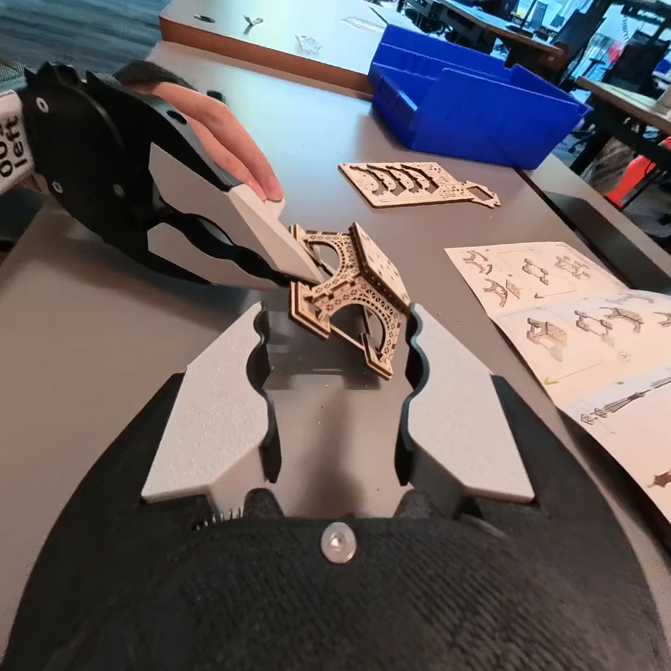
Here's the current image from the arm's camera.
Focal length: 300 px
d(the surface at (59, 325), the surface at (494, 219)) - 17 inches.
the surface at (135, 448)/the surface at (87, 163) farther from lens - The surface at (87, 163).
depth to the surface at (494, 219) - 15 inches.
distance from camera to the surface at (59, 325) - 7 inches.
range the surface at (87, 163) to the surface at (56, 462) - 6 inches.
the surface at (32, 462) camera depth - 5 inches.
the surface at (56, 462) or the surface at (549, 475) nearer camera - The surface at (549, 475).
